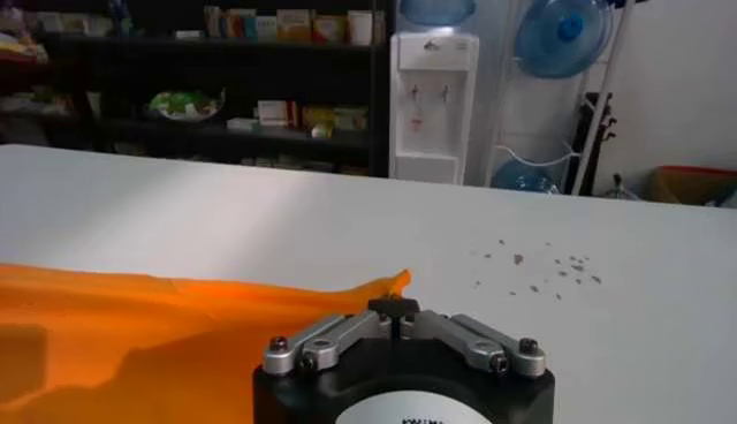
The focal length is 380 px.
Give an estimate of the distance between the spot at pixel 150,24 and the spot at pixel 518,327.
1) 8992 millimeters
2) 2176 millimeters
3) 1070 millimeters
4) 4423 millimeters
2
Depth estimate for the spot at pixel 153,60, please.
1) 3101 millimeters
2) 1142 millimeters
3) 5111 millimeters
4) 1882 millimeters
4
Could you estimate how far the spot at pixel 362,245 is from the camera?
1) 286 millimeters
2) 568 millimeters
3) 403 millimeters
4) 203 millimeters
3
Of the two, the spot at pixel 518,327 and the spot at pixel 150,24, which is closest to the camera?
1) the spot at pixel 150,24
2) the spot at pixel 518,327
2
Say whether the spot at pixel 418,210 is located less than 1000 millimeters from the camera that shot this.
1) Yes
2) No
1
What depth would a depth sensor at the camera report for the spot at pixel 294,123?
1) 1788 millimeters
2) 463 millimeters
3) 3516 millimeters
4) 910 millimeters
1
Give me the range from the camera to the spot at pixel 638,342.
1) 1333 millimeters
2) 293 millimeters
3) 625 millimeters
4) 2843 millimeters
2
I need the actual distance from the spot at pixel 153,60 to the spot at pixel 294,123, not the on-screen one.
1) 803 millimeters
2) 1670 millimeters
1
